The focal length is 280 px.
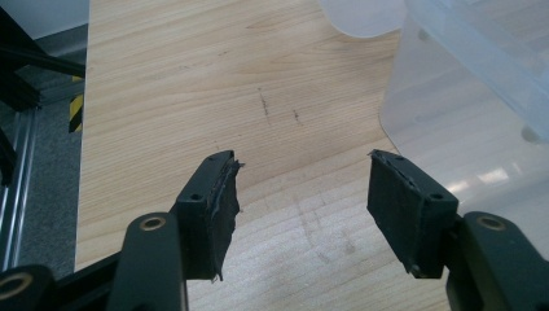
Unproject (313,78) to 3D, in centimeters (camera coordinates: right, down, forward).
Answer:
(3.2, -6.2, 23.0)

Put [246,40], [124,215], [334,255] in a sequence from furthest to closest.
[246,40], [124,215], [334,255]

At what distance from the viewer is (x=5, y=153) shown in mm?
949

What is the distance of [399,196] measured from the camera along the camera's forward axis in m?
0.08

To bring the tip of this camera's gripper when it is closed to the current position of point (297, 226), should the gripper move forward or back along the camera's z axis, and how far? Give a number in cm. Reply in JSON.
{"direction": "forward", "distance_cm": 6.1}

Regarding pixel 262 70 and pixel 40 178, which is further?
pixel 40 178

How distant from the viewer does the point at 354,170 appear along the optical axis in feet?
0.61

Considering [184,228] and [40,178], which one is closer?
[184,228]

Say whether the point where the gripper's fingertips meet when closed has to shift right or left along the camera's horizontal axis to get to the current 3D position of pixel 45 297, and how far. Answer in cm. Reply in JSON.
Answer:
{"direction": "left", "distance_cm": 5.3}

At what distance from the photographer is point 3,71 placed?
1009mm

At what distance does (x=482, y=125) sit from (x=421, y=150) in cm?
5.0

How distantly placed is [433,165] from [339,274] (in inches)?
3.18

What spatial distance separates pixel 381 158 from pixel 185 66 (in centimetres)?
21.4

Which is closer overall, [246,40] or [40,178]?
[246,40]

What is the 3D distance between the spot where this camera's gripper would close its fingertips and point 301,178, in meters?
0.08

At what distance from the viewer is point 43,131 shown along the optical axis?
3.465 feet

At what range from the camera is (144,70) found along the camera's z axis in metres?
0.26

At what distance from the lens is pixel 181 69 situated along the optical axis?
0.25 m

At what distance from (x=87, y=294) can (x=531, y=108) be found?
0.13m

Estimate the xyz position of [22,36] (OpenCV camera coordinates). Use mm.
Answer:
(-907, -423, 1004)

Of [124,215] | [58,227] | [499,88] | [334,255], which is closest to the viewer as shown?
[499,88]

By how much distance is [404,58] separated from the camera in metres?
0.15

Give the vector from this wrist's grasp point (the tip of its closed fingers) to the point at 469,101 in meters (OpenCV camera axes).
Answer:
(0.071, -0.024, 0.005)

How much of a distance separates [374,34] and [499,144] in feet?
0.53

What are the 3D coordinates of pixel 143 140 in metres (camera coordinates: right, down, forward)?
(-0.103, -0.011, 0.220)

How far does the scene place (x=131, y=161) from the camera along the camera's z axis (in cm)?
21.1

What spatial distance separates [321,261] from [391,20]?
21.7 centimetres
